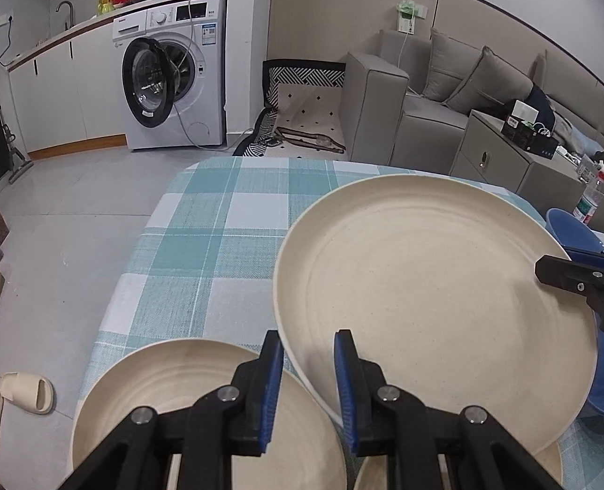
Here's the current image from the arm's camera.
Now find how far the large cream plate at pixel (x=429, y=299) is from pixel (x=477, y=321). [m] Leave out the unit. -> 0.035
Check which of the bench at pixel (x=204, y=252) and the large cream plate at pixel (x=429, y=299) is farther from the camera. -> bench
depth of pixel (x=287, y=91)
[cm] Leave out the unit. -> 174.9
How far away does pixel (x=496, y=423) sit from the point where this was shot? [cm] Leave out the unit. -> 5.3
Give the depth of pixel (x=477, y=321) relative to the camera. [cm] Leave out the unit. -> 14.6
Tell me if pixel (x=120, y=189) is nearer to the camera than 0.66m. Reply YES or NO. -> NO
